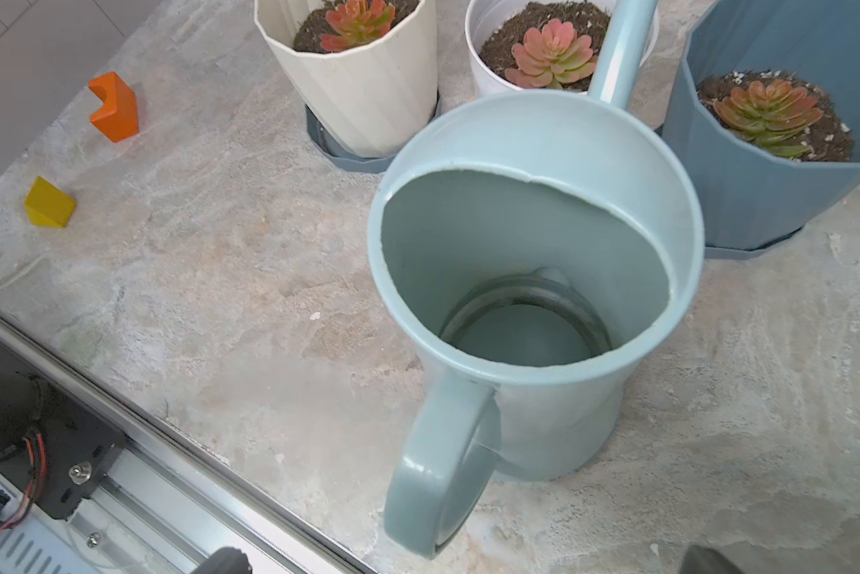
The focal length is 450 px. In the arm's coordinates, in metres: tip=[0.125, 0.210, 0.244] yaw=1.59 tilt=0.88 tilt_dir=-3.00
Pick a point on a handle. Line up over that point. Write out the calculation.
Handle: at (436, 464)
Going straight down, the gripper lands at: (513, 537)
Error right in the picture ≈ -0.015 m
Error up in the picture ≈ 0.023 m
Picture right, in the arm's axes = (cos(yaw), sin(yaw)) = (cos(1.59), sin(1.59)) = (-0.019, 1.000)
Picture up, in the arm's axes = (-sin(yaw), cos(yaw)) = (-1.000, -0.019)
Move = error right × picture right + error up × picture up = -0.015 × (-0.019, 1.000) + 0.023 × (-1.000, -0.019) = (-0.023, -0.015) m
Target = tip + move = (0.125, 0.210) + (-0.023, -0.015) = (0.102, 0.195) m
Length of the move = √((-0.023)² + (-0.015)²) = 0.027 m
Already lined up (within 0.02 m)? 0.027 ≥ 0.02, so no
